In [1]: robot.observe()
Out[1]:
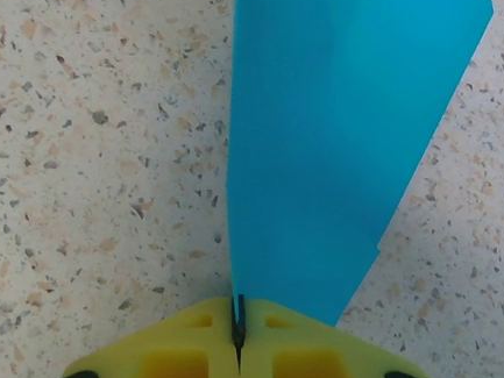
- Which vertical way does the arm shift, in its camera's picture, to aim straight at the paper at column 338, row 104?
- In the picture, up.
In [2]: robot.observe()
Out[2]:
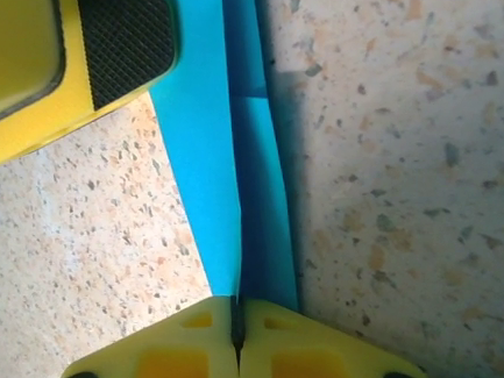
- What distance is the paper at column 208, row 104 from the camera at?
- 92 millimetres, roughly.
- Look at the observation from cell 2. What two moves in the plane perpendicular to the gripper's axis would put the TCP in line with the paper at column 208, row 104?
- Just 6 millimetres to the left and 40 millimetres up.
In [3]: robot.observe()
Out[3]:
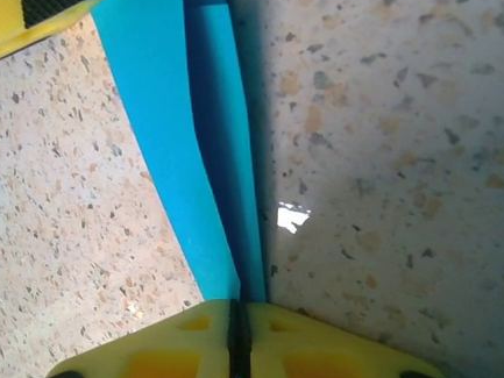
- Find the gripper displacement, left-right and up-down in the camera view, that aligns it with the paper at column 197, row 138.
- It needs 8 millimetres to the left and 36 millimetres up.
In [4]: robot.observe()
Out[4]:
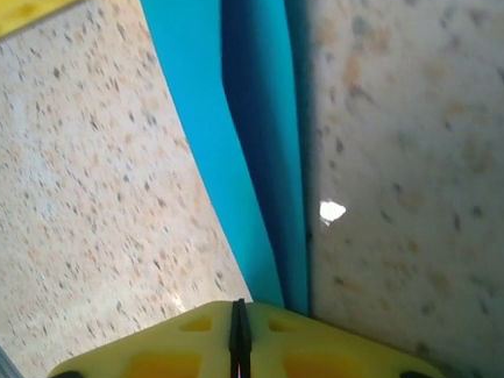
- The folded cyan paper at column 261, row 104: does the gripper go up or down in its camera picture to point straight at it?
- Move the hand up.
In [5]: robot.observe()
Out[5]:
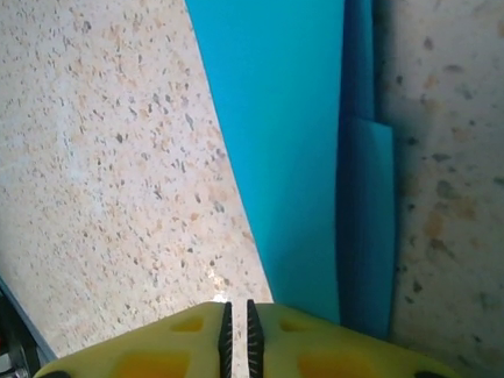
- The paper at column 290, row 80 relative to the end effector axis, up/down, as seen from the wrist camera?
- You need 48 millimetres up.
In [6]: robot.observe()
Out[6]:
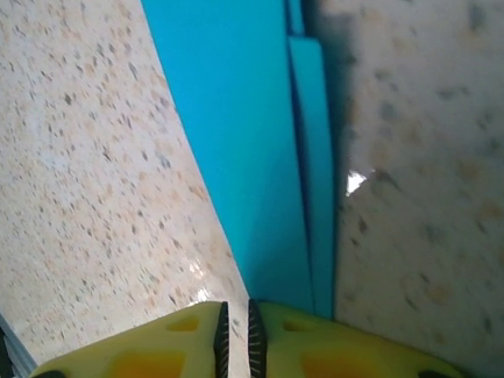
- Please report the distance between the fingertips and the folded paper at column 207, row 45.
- I estimate 56 millimetres.
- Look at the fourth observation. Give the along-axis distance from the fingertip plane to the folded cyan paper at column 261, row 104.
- Close to 5 millimetres.
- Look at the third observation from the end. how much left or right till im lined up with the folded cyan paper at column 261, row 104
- About 3 millimetres to the right.
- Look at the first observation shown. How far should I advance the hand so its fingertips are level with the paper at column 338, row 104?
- It's 53 millimetres.
